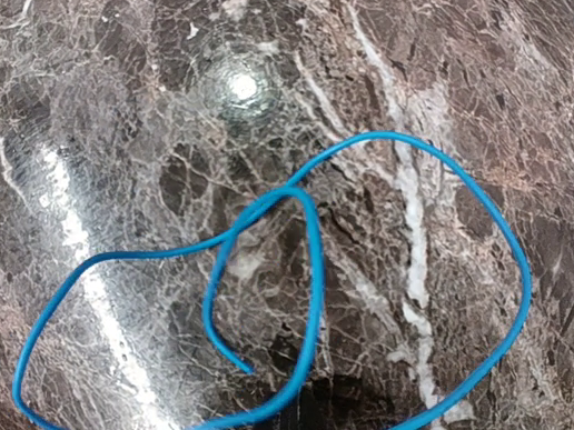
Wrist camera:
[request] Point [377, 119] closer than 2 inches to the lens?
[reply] nope
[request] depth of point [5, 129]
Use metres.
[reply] 0.109 metres
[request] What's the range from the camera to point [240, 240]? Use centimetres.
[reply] 10.2 centimetres
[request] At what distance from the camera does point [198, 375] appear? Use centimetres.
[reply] 9.9 centimetres
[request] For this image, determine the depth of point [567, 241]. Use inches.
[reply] 3.8 inches
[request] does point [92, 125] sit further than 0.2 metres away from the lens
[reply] nope
